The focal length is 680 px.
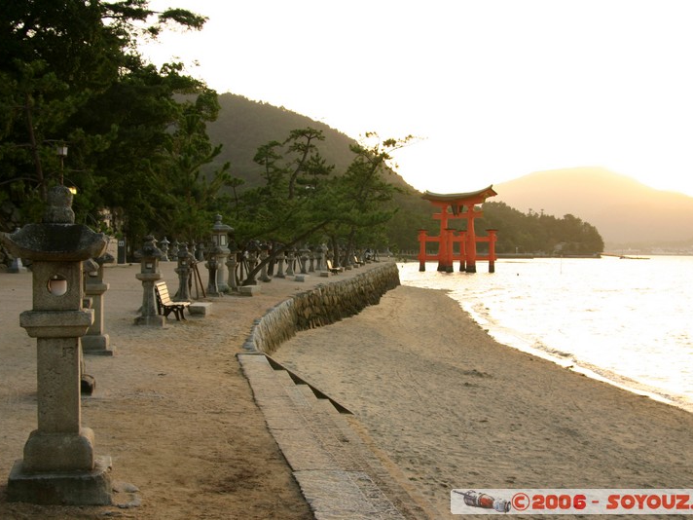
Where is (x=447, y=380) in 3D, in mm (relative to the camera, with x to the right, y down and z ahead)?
(1580, 1885, 10581)

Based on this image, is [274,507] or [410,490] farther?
[410,490]

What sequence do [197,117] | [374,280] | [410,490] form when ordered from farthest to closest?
[374,280]
[197,117]
[410,490]

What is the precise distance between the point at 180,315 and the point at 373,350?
156 inches

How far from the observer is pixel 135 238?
3215 centimetres

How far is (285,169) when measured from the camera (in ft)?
135

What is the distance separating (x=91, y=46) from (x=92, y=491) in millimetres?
21656

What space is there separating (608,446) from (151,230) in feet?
103

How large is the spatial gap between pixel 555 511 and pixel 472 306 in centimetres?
2409

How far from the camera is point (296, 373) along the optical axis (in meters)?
7.97

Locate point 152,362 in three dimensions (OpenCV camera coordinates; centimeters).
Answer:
(-209, 111, 733)

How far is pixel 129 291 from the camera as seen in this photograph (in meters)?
15.8

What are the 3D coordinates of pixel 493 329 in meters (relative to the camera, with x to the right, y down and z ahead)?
(4.46, 2.11, 20.40)

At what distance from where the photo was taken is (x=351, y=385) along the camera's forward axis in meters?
9.14

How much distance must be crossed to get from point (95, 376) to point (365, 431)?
102 inches

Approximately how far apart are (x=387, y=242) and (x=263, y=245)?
2414 cm

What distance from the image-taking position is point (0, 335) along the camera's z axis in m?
8.52

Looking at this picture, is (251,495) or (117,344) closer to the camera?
(251,495)

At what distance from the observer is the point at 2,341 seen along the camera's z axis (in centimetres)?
809

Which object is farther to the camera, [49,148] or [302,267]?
[302,267]

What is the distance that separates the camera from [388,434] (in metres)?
6.61

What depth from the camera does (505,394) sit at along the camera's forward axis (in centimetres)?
962

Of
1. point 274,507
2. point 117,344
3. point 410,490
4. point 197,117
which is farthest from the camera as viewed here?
point 197,117
